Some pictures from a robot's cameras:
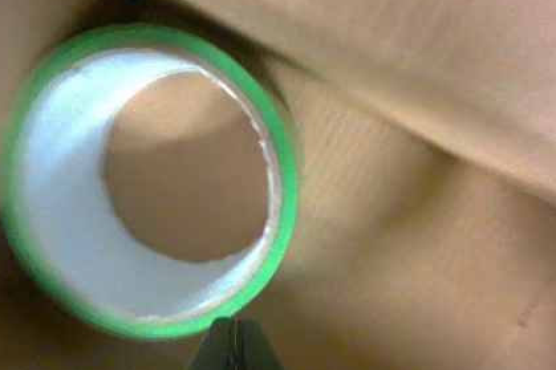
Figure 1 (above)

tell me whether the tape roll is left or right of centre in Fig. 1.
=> Left
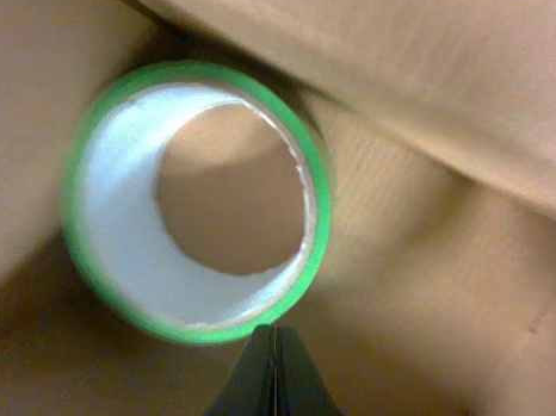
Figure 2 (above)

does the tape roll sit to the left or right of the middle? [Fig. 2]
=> Left
